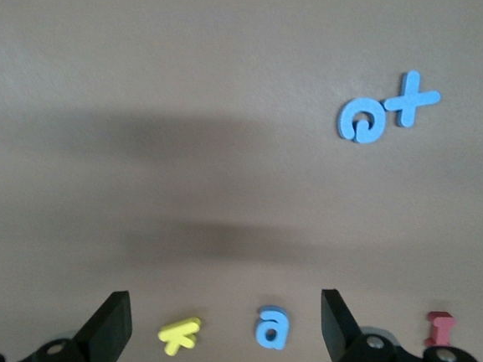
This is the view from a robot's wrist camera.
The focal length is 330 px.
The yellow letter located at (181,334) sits 0.256 meters from the camera.
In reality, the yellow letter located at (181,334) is 0.022 meters wide.
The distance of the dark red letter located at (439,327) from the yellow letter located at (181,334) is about 0.203 meters.
